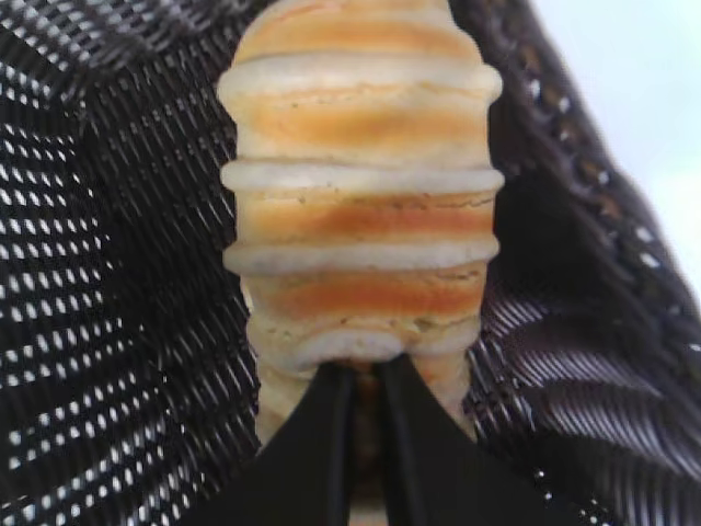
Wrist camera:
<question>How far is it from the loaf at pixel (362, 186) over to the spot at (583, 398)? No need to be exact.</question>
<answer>0.10 metres.</answer>
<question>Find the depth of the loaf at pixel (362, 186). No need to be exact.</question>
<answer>0.10 metres.</answer>
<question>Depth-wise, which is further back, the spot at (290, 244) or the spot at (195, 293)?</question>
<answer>The spot at (195, 293).</answer>
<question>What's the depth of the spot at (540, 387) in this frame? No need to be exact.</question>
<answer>0.18 metres.</answer>
